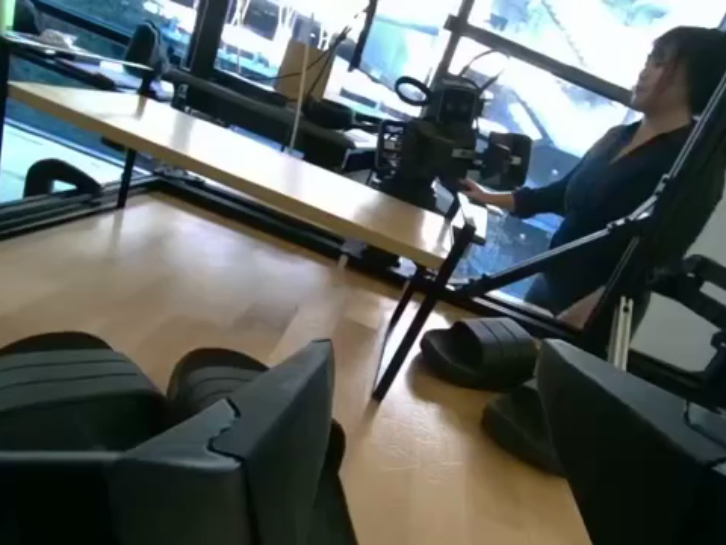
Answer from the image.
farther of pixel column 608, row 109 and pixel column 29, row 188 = Pixel column 608, row 109
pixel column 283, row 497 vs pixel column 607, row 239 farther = Pixel column 607, row 239
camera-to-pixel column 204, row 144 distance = 0.487 m
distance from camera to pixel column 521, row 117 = 3.442 m
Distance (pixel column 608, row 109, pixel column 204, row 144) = 3.553 m
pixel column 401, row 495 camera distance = 0.344 m
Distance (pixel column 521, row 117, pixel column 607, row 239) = 3.010 m
